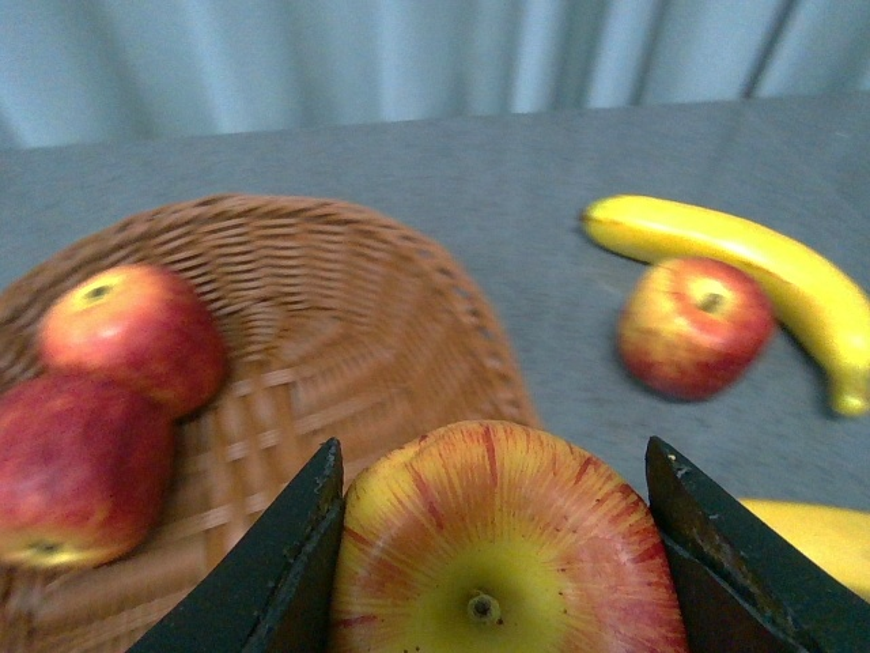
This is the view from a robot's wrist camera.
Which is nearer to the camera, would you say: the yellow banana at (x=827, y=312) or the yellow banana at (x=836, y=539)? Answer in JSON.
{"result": "yellow banana at (x=836, y=539)"}
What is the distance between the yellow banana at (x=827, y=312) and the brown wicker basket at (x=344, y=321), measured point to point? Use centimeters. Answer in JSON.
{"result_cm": 27}
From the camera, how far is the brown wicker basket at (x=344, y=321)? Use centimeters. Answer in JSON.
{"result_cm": 30}
